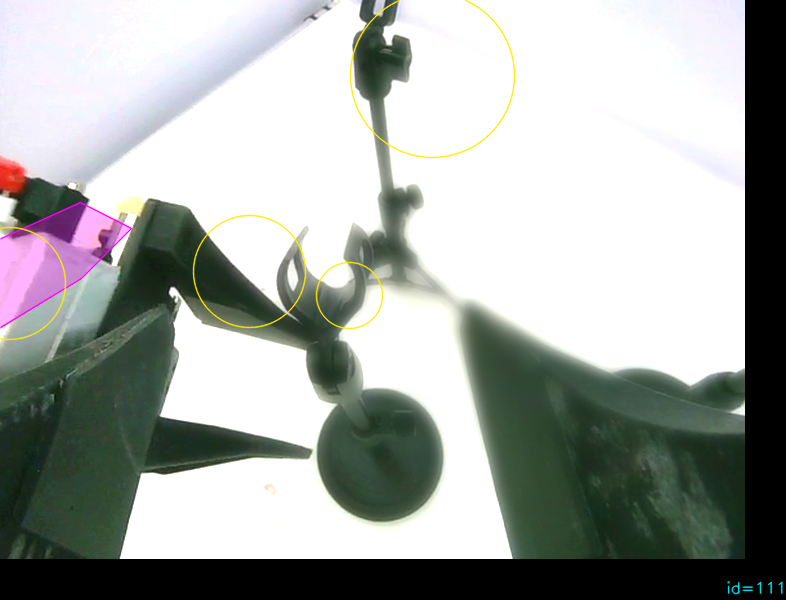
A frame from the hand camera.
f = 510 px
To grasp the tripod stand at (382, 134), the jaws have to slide right.
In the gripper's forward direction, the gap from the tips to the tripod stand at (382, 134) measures 8 inches.
